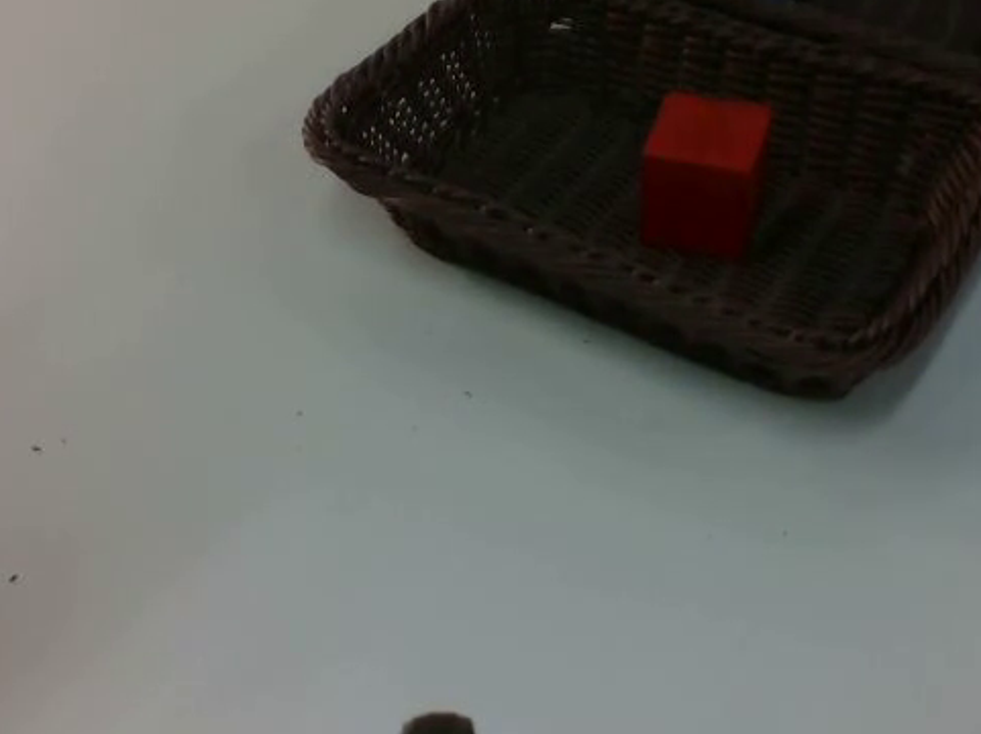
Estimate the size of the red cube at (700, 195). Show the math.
True size: about 6.7 cm
Edges: (692, 251), (714, 100)
Apparent size = sqrt((714 - 692)^2 + (251 - 100)^2) = 153 px
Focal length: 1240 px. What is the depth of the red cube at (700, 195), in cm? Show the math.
Depth = focal length * true size / apparent size = 1240 * 6.7 / 153 = 54.3 cm
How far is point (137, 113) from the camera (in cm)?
68.0
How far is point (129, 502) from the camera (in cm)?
50.1
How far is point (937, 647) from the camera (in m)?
0.445
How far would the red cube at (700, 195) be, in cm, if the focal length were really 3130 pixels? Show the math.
Depth = focal length * true size / apparent size = 3130 * 6.7 / 153 = 137.1 cm
